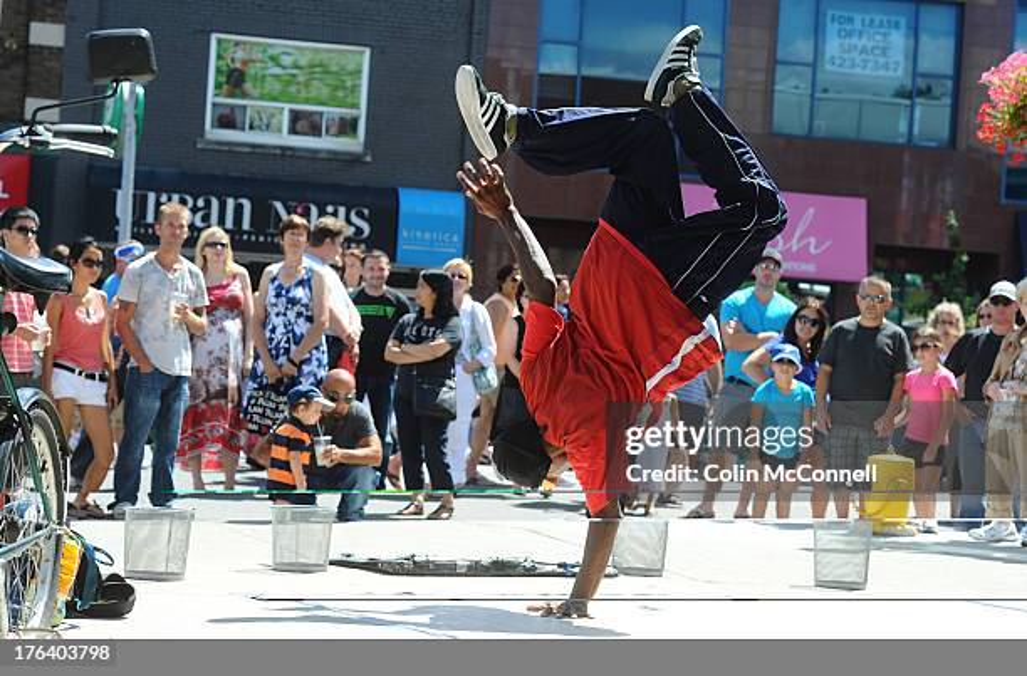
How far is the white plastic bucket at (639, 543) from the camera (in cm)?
851.6
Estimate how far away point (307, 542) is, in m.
8.234
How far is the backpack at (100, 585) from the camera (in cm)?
637.1
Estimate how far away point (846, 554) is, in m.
8.297
